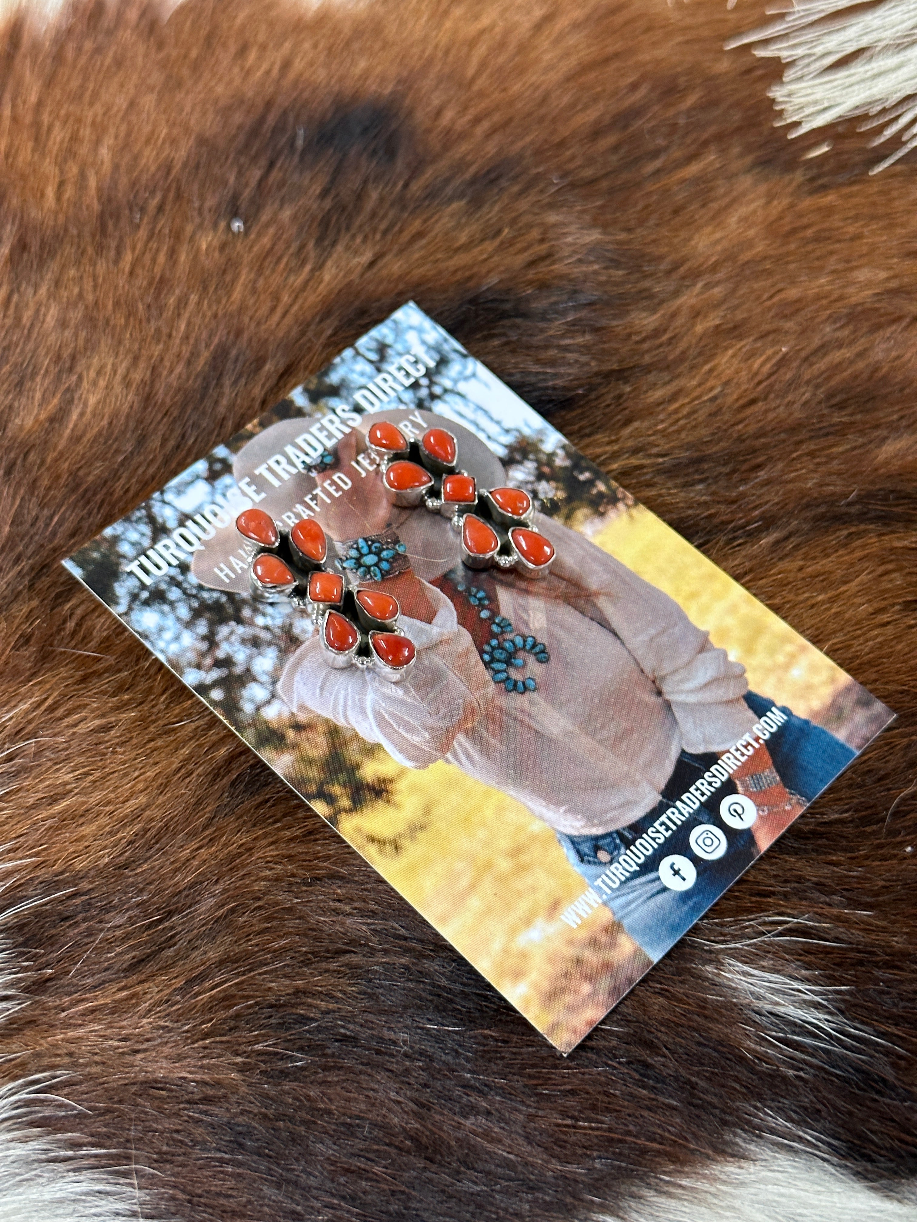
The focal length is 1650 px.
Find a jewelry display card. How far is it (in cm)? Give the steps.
Position in the image: (485, 664)
Endpoints: (210, 456), (742, 871)
Size in pixels = √((742 - 210)² + (871 - 456)²) = 675 px
True size ≈ 8.2 cm
Distance = focal length × true size / size in pixels = 1650 × 8.2 / 675 = 20.0 cm
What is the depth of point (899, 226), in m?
0.22
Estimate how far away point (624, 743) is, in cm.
19.7
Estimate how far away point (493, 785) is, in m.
0.19
